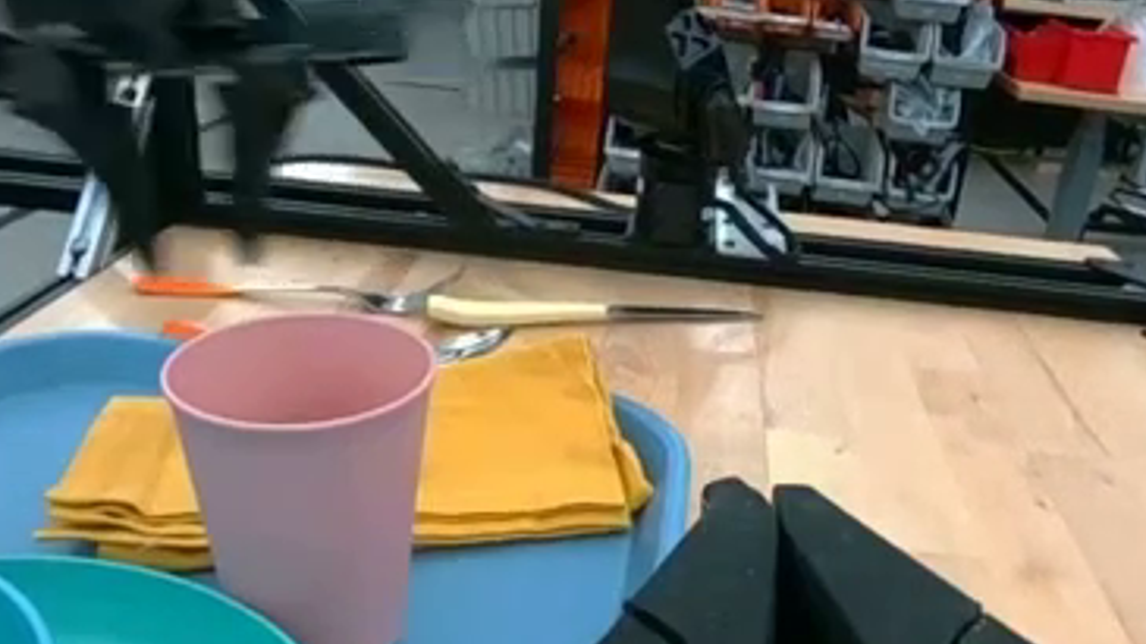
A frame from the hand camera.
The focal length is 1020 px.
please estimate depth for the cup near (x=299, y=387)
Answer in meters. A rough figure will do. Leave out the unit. 0.37
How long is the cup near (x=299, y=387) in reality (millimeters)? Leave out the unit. 104
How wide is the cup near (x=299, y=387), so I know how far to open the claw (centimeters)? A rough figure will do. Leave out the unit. 7
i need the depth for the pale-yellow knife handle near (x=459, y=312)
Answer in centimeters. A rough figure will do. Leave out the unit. 63
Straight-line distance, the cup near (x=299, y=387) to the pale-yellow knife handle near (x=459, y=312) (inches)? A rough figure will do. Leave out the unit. 10
